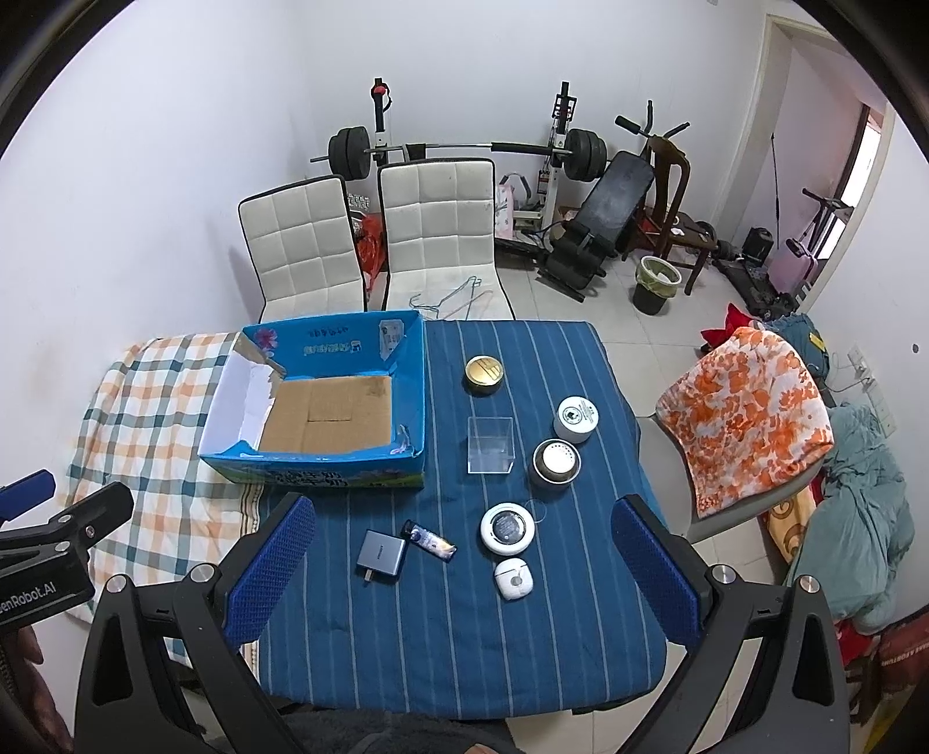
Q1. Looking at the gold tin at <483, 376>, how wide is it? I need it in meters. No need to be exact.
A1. About 0.07 m

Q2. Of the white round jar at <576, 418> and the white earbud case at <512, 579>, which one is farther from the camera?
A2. The white round jar

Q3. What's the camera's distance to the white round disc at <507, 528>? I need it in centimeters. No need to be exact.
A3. About 50 cm

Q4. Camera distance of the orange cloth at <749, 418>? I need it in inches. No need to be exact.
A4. About 26 in

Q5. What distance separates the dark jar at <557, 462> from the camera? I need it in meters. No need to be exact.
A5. About 0.53 m

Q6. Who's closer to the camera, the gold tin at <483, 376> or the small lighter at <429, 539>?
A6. The small lighter

